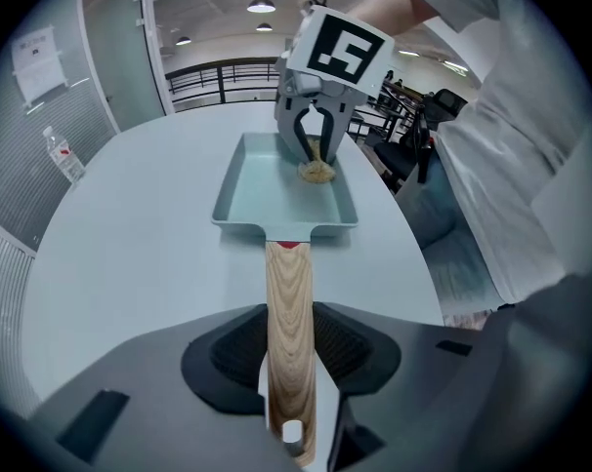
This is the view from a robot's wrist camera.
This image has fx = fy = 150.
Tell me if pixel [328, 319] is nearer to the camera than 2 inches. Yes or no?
No
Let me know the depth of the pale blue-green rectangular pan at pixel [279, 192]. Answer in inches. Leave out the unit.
8
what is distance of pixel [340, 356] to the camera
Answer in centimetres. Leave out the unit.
6
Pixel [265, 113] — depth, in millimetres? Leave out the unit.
351
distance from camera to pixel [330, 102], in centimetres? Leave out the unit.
14
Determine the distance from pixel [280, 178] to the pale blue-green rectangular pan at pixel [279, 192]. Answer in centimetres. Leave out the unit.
3
